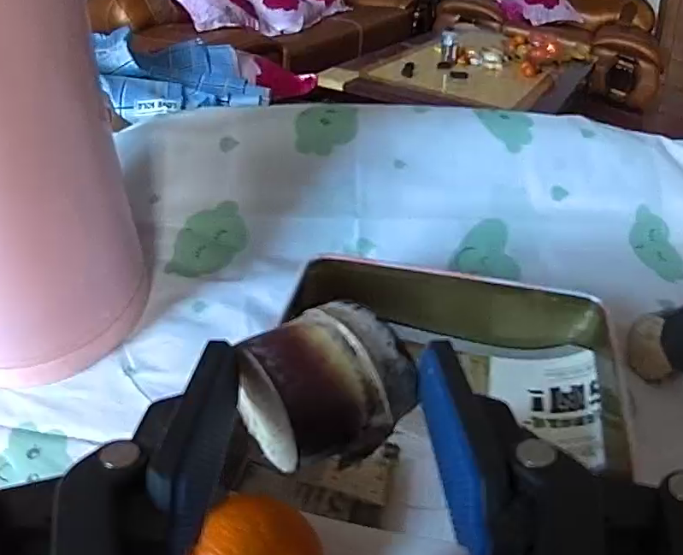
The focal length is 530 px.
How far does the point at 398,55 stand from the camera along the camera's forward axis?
6.150 feet

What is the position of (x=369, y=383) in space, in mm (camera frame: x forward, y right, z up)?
(117, 6, -24)

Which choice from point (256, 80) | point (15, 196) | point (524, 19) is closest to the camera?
point (15, 196)

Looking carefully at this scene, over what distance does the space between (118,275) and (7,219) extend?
0.074 meters

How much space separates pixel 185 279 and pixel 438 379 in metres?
0.232

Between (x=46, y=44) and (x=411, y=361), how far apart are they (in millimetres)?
192

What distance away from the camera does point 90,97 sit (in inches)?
8.60

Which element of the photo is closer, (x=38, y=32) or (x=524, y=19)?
(x=38, y=32)

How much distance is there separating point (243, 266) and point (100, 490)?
251 millimetres

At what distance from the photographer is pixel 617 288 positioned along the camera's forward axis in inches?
12.36

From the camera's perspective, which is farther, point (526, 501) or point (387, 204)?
point (387, 204)

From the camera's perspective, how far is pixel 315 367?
116 mm

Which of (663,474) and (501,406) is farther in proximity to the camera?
(663,474)

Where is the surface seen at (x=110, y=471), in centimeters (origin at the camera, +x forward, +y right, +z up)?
(7.4, -3.6, -3.2)

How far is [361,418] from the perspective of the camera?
0.117 m

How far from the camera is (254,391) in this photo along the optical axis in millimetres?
117

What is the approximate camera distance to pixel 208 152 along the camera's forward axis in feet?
1.127

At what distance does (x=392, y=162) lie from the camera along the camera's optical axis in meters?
0.351

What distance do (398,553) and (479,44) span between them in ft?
7.268

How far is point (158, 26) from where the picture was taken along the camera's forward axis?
208.1 centimetres

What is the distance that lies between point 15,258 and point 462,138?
294mm

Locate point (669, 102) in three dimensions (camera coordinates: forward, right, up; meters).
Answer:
(3.133, 2.437, 1.219)

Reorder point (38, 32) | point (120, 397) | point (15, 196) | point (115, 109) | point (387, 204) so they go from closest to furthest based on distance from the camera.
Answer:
point (38, 32) → point (15, 196) → point (120, 397) → point (387, 204) → point (115, 109)
